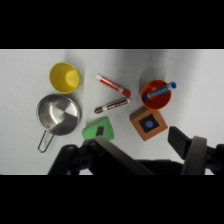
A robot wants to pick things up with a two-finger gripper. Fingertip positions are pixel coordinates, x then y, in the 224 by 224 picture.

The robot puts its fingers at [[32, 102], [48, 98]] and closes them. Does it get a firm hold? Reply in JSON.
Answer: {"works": false, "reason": "finger_hits_object"}

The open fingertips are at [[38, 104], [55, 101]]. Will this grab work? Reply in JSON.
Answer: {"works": false, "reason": "slips"}

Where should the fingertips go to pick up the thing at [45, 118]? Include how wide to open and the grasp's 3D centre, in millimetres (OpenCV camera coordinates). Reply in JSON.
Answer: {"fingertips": [[38, 96], [52, 111]], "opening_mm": 67, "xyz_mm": [-226, -33, 411]}

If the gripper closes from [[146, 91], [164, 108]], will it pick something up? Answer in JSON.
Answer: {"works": true}

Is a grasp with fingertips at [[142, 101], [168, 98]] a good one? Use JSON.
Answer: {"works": false, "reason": "finger_hits_object"}

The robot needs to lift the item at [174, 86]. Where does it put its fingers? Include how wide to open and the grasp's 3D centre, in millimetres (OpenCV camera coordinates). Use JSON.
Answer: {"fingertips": [[152, 86], [166, 111]], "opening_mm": 85, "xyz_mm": [133, -42, 342]}

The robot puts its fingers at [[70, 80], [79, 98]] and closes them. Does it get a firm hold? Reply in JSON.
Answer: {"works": true}

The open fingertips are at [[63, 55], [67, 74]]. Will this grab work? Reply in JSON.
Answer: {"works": true}

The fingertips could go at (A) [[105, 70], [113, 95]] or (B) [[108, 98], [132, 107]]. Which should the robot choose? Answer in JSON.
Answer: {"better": "A", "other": "blocked"}

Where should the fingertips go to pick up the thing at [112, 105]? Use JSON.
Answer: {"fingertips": [[117, 97], [120, 108]]}

